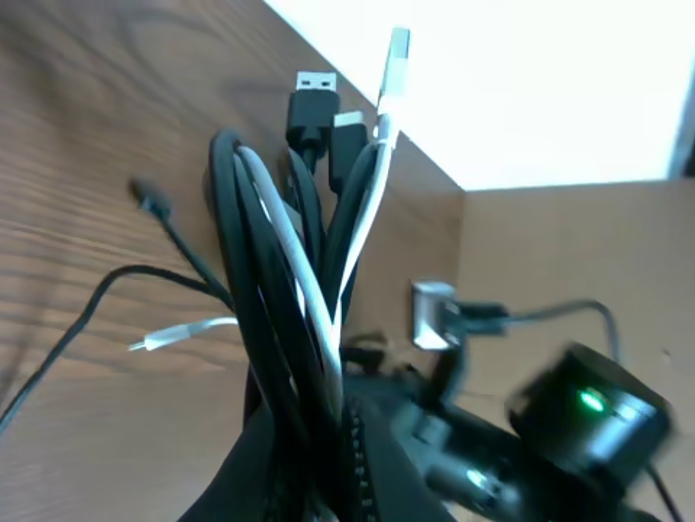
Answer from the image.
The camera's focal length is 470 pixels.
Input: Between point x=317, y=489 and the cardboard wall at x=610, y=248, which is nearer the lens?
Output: point x=317, y=489
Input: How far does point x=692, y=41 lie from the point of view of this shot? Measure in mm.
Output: 518 mm
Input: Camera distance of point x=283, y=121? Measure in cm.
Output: 48.2 cm
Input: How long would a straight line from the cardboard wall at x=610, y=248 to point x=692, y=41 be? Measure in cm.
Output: 41.2 cm
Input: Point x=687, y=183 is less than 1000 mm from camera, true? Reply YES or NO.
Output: YES
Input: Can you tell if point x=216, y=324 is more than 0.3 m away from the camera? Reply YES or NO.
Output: YES
